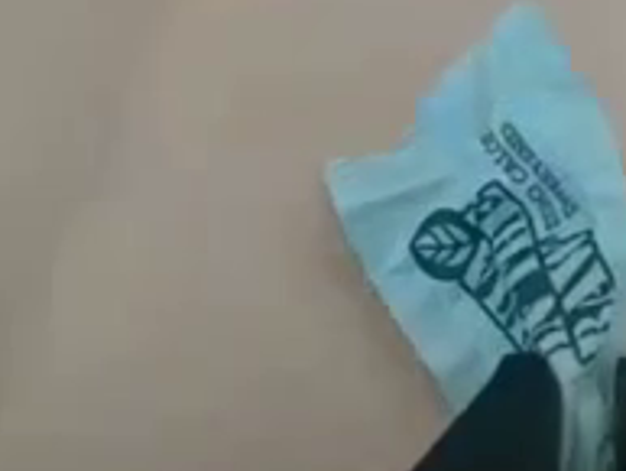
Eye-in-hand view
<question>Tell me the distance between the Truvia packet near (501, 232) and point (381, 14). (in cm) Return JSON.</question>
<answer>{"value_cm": 3.7}</answer>
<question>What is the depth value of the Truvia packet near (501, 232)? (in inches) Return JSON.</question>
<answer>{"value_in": 4.9}</answer>
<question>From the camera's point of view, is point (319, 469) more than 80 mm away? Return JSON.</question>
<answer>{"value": true}</answer>
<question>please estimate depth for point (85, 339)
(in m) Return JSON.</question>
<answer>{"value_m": 0.132}</answer>
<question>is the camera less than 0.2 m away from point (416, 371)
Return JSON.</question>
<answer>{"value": true}</answer>
